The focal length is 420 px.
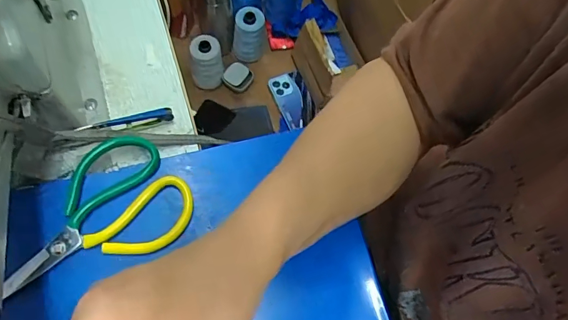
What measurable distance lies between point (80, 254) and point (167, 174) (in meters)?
0.106

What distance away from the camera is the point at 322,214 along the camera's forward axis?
28.6 centimetres

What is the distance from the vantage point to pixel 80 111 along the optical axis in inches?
16.68

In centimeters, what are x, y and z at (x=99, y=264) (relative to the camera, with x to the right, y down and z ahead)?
(-16.8, 9.5, 36.7)

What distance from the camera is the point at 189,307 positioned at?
19.1 centimetres

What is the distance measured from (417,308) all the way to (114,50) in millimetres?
417

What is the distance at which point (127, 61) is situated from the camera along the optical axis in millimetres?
461

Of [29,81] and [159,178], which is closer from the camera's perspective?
[29,81]

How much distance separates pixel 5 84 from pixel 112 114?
0.134m

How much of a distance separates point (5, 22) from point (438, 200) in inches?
13.45

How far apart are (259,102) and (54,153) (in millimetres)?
568

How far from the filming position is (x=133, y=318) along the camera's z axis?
0.186m

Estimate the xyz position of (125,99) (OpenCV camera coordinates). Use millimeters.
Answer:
(-170, -65, 445)

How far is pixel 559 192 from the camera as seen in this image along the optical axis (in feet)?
0.770

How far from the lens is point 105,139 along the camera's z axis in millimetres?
393

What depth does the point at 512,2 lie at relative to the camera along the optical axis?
0.841 feet

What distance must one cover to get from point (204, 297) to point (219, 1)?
2.189ft

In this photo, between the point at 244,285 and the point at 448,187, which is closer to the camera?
the point at 244,285

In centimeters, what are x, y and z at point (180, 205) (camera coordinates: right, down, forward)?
(-9.8, 4.3, 38.8)

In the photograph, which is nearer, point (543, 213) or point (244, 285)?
point (244, 285)

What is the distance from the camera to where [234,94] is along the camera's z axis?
91.4cm

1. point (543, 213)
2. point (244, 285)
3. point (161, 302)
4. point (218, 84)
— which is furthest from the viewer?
point (218, 84)

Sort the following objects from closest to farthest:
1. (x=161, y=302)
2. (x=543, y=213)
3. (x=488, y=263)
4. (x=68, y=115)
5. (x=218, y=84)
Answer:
(x=161, y=302), (x=543, y=213), (x=488, y=263), (x=68, y=115), (x=218, y=84)
